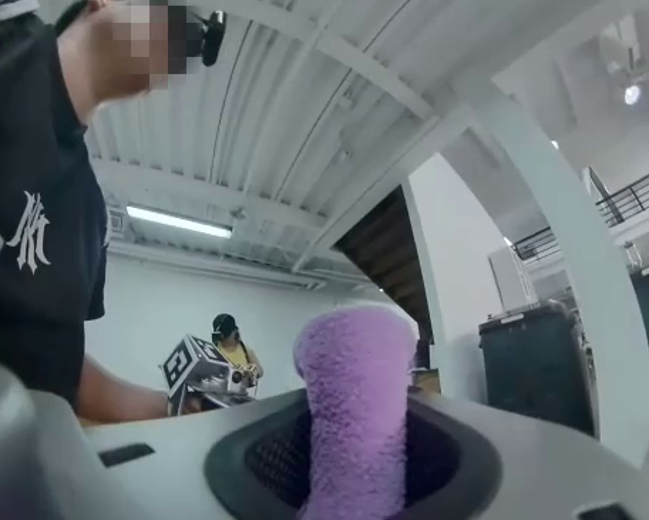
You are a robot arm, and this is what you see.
The distance from the camera to the purple terry cloth seen at (353,389) is 0.07 m.
The point at (416,375) is at a depth of 1.58 m.
The point at (416,375) lies at a distance from the purple terry cloth seen at (353,389) of about 1.93 m.
